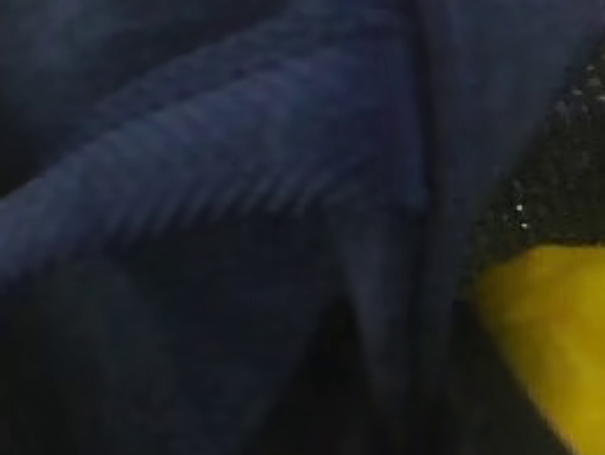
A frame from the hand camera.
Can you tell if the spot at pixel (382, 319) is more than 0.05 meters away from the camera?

yep

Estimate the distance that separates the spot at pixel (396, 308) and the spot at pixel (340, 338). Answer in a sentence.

I get 0.007 meters.

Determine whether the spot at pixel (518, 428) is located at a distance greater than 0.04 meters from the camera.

yep

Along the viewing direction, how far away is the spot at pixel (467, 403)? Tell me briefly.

About 0.096 meters.

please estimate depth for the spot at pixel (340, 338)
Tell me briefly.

Roughly 0.108 meters from the viewpoint.

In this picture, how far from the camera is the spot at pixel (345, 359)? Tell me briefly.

0.104 meters, roughly.

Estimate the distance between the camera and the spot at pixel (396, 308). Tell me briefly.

Somewhere near 0.104 meters.

